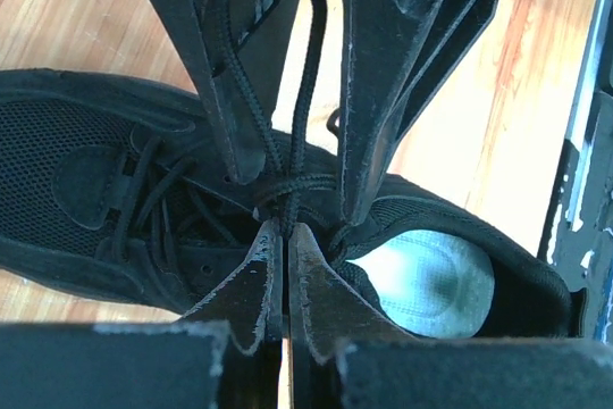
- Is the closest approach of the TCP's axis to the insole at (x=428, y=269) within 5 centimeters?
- No.
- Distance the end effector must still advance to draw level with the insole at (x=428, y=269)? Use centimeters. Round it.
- 4 centimeters.
